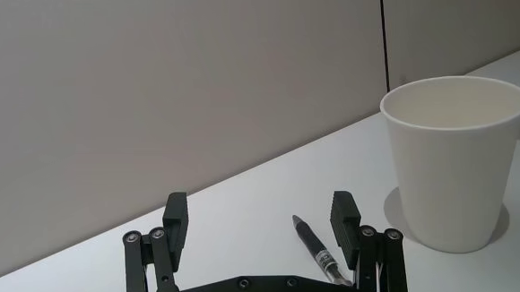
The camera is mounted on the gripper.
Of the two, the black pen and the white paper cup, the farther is the black pen.
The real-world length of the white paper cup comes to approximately 13 cm.
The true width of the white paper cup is 8 cm.
